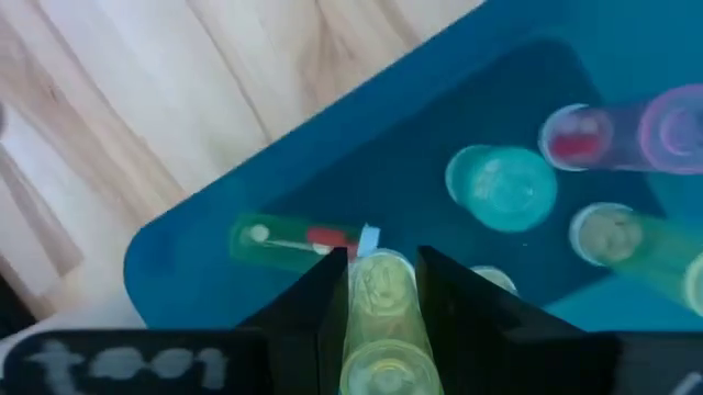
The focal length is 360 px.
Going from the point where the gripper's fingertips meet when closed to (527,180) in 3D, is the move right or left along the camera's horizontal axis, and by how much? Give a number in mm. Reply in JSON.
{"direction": "right", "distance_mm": 34}

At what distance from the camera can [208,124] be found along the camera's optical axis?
0.165 metres

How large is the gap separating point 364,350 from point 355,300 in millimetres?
19

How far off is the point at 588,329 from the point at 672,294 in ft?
0.215

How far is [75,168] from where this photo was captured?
0.579 feet

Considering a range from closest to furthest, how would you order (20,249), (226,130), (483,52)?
(483,52), (226,130), (20,249)

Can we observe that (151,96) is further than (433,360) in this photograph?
Yes

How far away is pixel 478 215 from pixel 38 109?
0.211 meters

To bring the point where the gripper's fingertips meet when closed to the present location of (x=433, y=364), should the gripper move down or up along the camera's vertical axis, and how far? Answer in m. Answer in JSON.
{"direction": "down", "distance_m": 0.019}

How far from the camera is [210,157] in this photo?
0.548 feet

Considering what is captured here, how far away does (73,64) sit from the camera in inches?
6.64

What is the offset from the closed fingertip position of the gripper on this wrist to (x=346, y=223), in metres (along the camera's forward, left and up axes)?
(0.052, 0.014, 0.009)

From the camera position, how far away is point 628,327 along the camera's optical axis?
0.154 m

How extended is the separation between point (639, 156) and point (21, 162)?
259 mm

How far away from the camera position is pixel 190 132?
0.166 meters

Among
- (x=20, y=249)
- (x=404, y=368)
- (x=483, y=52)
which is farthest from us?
(x=20, y=249)

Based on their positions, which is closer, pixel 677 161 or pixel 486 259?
pixel 677 161

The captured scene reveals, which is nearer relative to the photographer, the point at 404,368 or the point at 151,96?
the point at 404,368

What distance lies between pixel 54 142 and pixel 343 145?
0.481 ft

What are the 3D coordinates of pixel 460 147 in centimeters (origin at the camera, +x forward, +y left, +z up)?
(15.1, -4.5, 2.3)

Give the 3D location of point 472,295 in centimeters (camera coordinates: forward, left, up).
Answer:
(7.2, -2.4, -1.9)

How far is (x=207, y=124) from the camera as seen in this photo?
6.50 inches

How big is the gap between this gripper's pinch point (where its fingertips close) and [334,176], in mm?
61

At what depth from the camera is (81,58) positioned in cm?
16.8

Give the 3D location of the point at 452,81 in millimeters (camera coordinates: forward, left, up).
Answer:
(146, -40, 49)

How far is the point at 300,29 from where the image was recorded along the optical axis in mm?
154

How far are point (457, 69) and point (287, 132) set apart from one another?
0.077m
